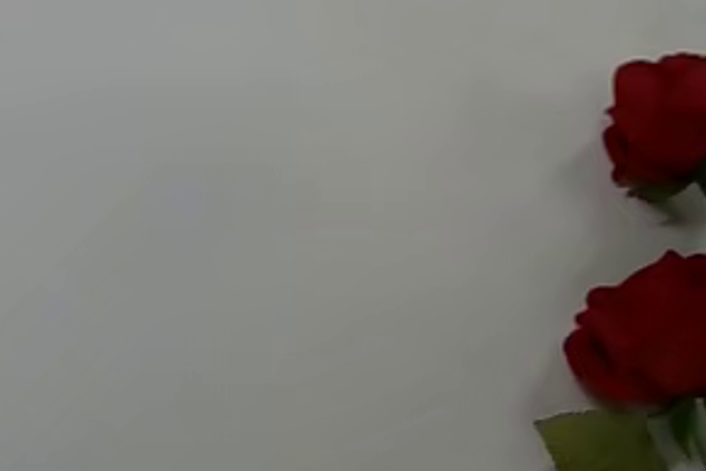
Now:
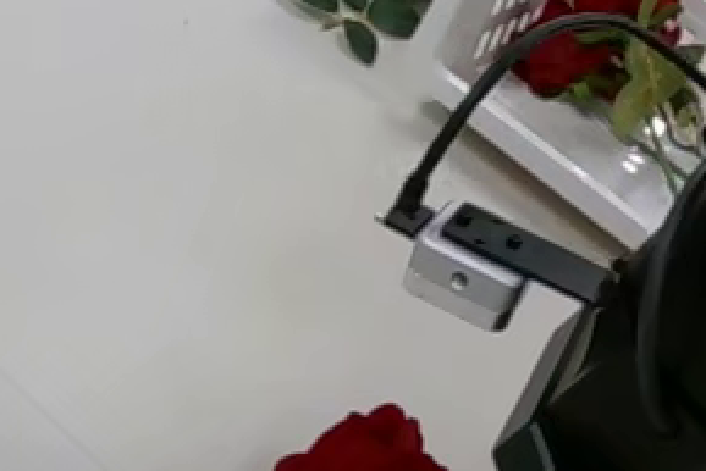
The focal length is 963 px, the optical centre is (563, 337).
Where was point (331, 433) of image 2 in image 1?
[644, 270]
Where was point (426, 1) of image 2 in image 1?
out of view
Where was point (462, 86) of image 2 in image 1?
out of view
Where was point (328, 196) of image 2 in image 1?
hidden
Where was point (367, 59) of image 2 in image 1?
out of view
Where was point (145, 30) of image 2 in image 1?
out of view
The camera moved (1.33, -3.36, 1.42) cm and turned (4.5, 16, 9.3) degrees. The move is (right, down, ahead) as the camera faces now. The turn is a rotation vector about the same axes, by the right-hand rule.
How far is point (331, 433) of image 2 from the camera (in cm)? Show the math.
In image 1: (644, 270)
Lens distortion: small
Corrected for the turn = (644, 270) rotated by (-4.5, -16, -9.3) degrees = (368, 355)
Disparity in y = 355 - 433 = -78 px
Pixels from centre = 355 - 337 = 18 px
Depth = (focal length * move down - pixels from centre * move ahead) / disparity = (963 * (-3.36) - 18 * 1.42) / (-78) = (-3235.68 - 25.56) / (-78) = -3261.24 / (-78) = 41.8 cm
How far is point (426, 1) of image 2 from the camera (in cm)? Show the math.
In image 1: out of view, so can't triangulate
Depth: about 82.2 cm
